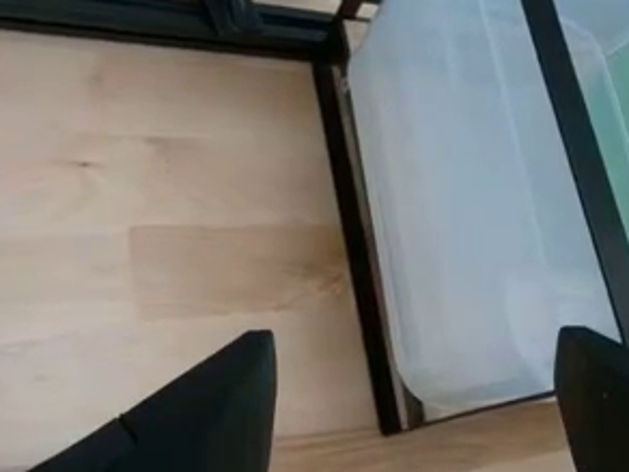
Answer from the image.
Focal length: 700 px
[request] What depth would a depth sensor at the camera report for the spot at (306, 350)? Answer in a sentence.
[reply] By my estimate, the spot at (306, 350) is 32.4 cm from the camera.
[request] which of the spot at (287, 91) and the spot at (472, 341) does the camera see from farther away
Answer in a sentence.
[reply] From the camera's viewpoint, the farther of the spot at (287, 91) and the spot at (472, 341) is the spot at (287, 91).
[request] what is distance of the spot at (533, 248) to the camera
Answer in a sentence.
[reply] The distance from the camera to the spot at (533, 248) is 20.6 cm.
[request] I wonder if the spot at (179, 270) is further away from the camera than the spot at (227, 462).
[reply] yes
